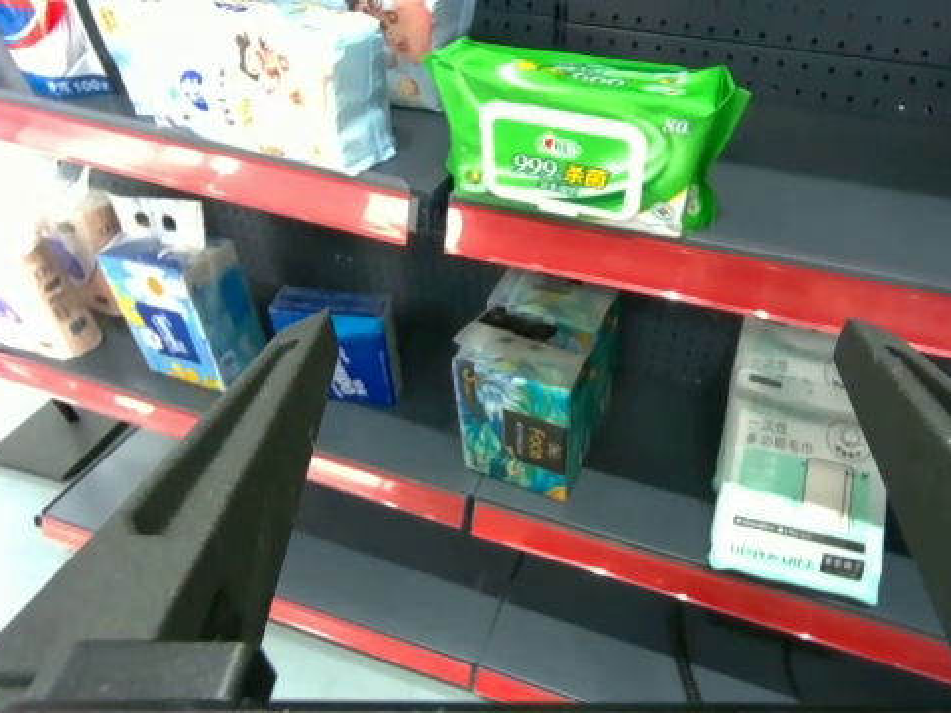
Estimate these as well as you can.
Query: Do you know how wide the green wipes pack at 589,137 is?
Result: The breadth of the green wipes pack at 589,137 is about 0.110 m.
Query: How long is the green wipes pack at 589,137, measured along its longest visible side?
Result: The overall length of the green wipes pack at 589,137 works out to 0.188 m.
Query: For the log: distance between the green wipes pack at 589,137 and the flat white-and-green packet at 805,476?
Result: The Euclidean distance from the green wipes pack at 589,137 to the flat white-and-green packet at 805,476 measures 0.463 m.
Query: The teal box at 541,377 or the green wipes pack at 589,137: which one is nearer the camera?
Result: Of the teal box at 541,377 and the green wipes pack at 589,137, the shallower in depth is the green wipes pack.
